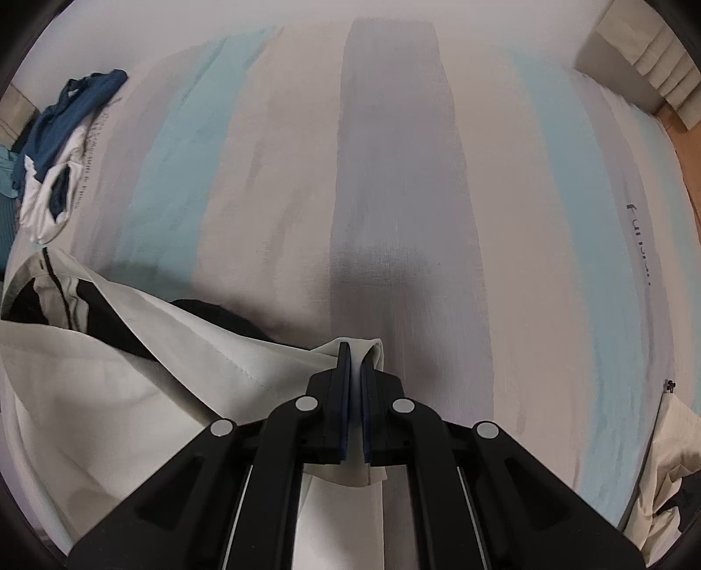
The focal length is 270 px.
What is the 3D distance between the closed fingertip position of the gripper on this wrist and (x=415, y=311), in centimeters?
10.9

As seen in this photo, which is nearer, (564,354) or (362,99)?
(564,354)

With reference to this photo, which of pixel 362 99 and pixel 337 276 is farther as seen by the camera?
pixel 362 99

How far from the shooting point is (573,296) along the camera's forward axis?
230 millimetres

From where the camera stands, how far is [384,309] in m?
0.224

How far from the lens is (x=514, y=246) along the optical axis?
244mm

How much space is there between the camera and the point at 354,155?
0.263 meters

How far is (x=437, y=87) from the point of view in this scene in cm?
28.1

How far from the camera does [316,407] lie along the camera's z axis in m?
0.076

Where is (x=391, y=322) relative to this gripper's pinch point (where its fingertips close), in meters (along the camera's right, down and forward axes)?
(0.028, -0.008, 0.091)

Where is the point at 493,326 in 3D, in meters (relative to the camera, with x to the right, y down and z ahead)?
(0.127, 0.036, 0.223)

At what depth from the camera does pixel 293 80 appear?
0.929ft

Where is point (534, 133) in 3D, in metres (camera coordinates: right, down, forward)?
(0.254, -0.218, 0.273)

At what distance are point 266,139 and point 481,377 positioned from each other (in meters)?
0.333

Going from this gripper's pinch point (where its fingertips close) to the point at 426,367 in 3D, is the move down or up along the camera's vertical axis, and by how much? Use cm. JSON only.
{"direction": "down", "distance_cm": 2.9}

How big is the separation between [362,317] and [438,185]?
0.517 feet

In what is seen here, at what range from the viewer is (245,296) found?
219 millimetres

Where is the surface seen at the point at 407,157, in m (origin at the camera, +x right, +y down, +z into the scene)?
(0.056, -0.140, 0.263)

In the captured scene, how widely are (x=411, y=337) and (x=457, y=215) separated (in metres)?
0.130

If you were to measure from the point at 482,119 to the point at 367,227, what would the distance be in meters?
0.227

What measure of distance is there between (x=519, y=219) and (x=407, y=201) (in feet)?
0.428

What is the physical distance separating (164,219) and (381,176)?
24.6cm

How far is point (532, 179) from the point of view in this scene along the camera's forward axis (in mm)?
260

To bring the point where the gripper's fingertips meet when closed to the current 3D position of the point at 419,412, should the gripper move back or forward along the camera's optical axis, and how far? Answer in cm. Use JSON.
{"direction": "back", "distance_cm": 5.6}

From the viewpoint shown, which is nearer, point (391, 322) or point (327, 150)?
point (391, 322)
